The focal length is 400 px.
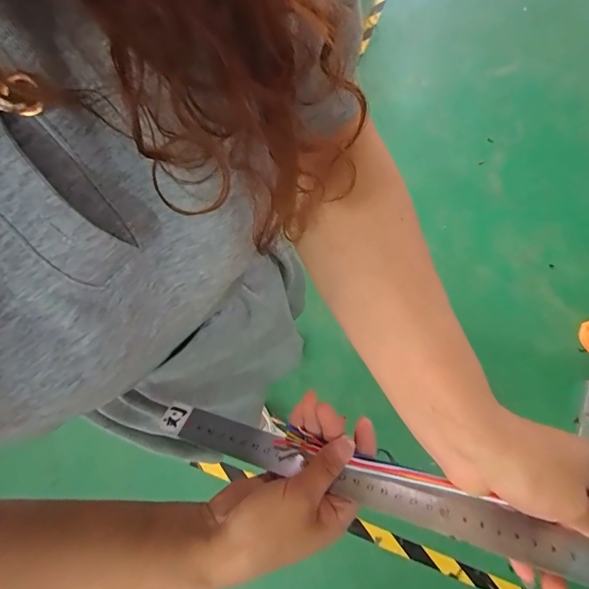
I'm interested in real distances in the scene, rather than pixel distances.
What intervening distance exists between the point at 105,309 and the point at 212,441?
18.7cm

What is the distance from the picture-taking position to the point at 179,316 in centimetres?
21.1

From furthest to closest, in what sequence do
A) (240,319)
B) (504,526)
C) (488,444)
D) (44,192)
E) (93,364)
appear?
(240,319) → (504,526) → (488,444) → (93,364) → (44,192)

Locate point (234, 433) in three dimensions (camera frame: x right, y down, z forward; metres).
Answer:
(-0.047, 0.109, 0.323)

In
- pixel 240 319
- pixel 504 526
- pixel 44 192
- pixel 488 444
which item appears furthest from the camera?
pixel 240 319

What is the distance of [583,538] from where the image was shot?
240mm

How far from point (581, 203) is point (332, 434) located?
5.405 ft

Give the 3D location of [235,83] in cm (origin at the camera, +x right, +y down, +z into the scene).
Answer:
(-2.2, -7.8, 14.3)

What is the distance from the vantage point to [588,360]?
3.988 ft

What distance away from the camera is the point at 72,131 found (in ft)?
0.478

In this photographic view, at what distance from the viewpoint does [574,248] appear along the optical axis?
137.3cm

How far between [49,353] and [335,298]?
0.163m

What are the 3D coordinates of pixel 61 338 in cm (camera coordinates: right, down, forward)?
(-9.6, 1.8, 17.0)

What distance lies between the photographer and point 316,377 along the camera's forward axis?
1.380m

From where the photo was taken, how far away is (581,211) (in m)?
1.448

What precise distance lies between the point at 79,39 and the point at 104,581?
10.73 inches

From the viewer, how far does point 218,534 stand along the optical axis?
9.94 inches

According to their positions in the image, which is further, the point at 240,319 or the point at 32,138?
the point at 240,319

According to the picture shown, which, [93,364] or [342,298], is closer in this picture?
[93,364]

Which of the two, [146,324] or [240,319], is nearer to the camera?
[146,324]

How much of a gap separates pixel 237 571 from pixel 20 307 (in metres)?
0.188

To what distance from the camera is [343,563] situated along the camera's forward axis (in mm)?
1116

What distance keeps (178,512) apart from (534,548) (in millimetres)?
222
